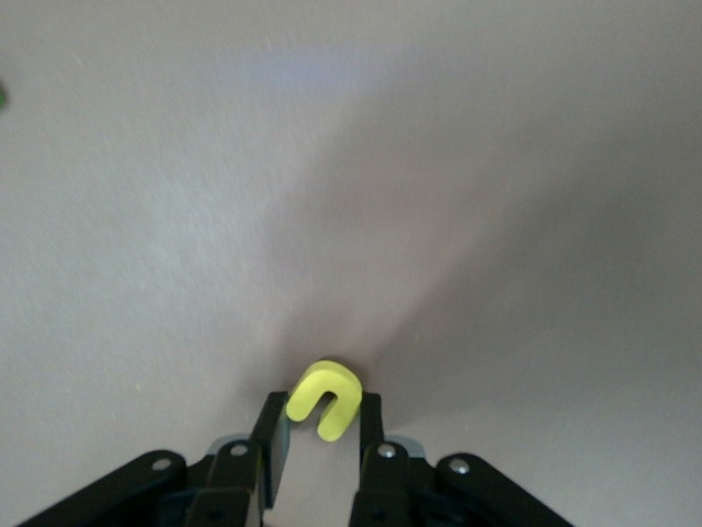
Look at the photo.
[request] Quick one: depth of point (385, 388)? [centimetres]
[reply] 16.3 centimeters
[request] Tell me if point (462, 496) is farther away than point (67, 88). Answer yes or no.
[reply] no
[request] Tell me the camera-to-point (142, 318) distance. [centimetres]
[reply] 16.1 centimeters
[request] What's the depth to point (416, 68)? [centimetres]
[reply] 14.3 centimeters
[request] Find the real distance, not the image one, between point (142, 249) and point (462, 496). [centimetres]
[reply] 13.3 centimeters
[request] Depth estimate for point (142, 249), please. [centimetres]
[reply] 15.7 centimeters
